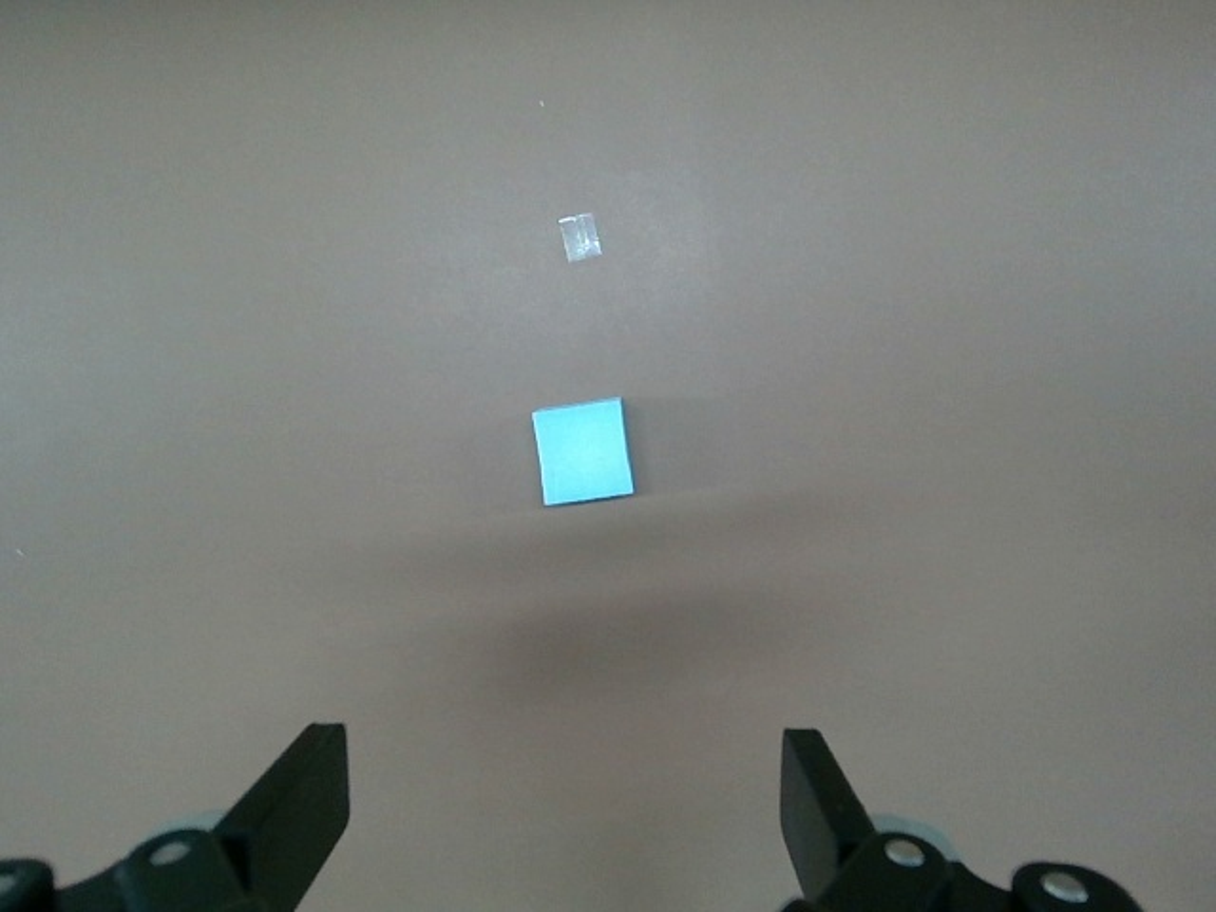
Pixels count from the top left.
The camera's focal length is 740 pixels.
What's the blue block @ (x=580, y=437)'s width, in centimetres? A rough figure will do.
6
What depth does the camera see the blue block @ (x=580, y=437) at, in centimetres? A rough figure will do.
48
